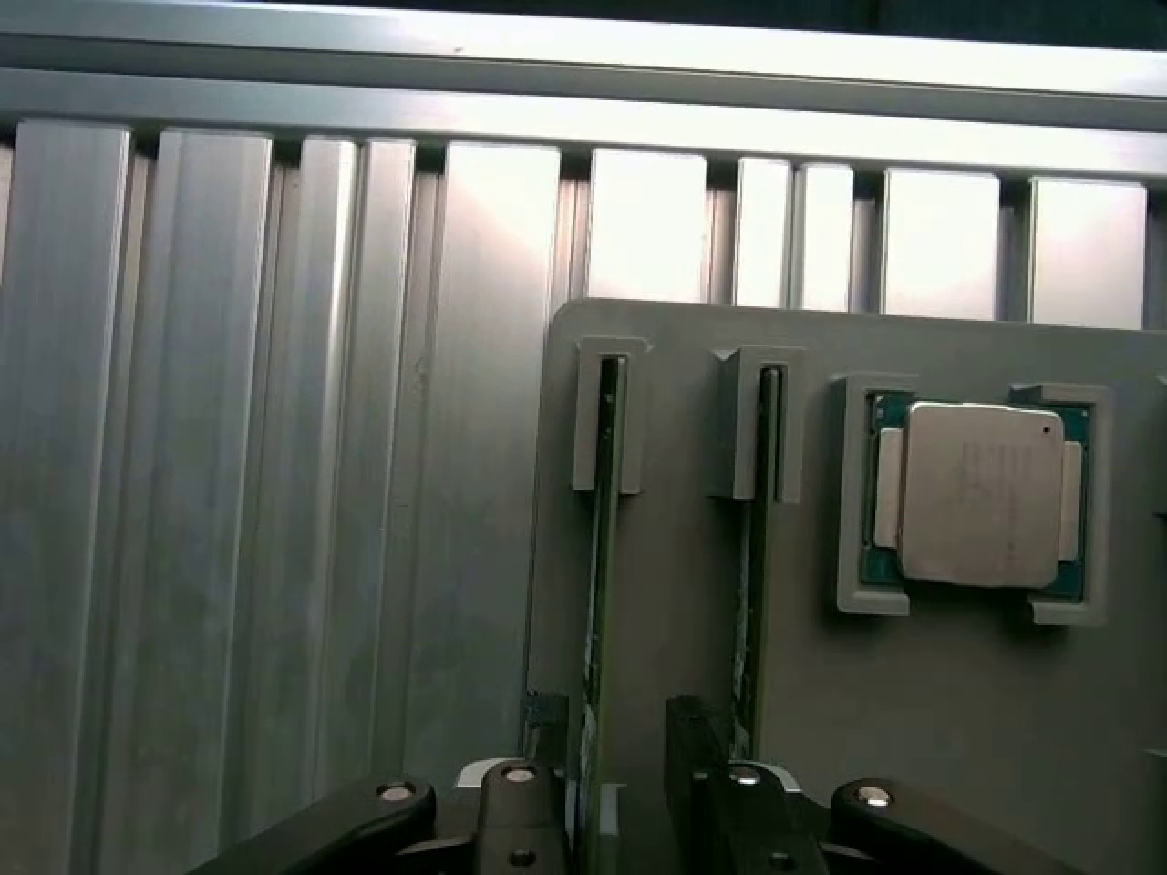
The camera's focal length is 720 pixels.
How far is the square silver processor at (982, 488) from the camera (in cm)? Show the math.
Physical size ~ 4.3 cm
Edge pixels: (977, 586), (987, 406)
Apparent size = sqrt((987 - 977)**2 + (586 - 406)**2) = 180 px
Distance = focal length * physical size / apparent size = 720 * 4.3 / 180 = 17.2 cm
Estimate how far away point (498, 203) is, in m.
0.20
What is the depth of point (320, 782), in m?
0.19
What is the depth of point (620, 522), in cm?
18.4
